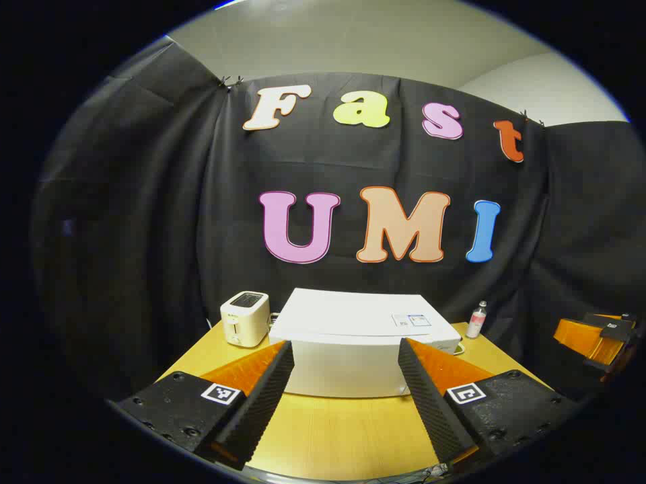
> What distance is the toaster near (245, 317) from the camera at? No need to be exact. Write numbers in words.
five hundred ninety-six millimetres
> Which is farther away in this picture, the microwave oven near (353, 336) or the bottle near (476, 320)?
the bottle
> In this image, is the spot at (401, 243) over 300 millimetres away from the camera?
yep
> What is the direct line distance between the spot at (401, 243) and the spot at (482, 289)? No need to be exact. Write numbers in words.
four hundred forty-one millimetres
